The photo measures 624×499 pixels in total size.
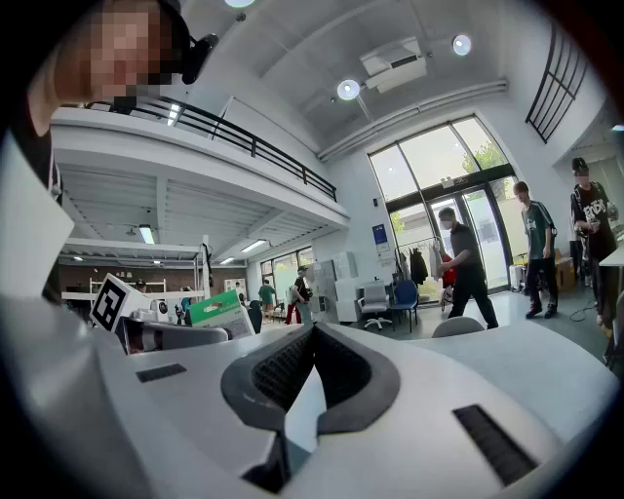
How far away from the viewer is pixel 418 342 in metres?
0.619

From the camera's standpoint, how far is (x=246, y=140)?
7.041ft

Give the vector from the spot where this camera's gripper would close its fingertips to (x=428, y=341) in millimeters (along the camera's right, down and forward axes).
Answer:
(618, 437, 485)

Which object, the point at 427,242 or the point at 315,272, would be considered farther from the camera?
the point at 315,272

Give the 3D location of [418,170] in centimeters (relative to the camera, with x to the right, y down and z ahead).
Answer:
(274.1, -212.0, 309.6)

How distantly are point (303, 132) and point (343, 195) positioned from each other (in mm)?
2277

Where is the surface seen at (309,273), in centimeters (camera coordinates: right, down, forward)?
(-14.4, 66.0, 414.9)

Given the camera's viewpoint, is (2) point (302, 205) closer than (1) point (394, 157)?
Yes

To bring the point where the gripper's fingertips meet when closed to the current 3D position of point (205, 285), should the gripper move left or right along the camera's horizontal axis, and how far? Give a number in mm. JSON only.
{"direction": "left", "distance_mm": 1044}

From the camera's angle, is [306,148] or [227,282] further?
[227,282]

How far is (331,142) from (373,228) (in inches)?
127.52

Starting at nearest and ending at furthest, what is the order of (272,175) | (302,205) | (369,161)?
1. (272,175)
2. (302,205)
3. (369,161)

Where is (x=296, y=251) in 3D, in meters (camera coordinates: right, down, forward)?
(-0.643, 0.057, 5.275)

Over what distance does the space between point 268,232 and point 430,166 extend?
4.746 metres

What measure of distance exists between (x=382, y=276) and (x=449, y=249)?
5.693 feet

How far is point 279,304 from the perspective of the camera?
16.643ft

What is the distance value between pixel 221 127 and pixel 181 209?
1637 millimetres

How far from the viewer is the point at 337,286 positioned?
3.509 metres

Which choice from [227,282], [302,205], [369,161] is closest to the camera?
[302,205]

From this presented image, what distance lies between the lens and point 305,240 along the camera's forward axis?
4.684 m

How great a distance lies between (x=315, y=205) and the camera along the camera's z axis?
2.872m

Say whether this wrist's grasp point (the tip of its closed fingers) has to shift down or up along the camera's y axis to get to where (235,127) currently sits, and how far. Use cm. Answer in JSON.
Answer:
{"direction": "up", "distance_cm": 227.9}

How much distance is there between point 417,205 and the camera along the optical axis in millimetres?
3133

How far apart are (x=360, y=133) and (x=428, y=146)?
1.944 m

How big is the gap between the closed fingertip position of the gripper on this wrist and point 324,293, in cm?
384.7

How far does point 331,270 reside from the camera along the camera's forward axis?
3.736 m

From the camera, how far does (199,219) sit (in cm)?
258.6
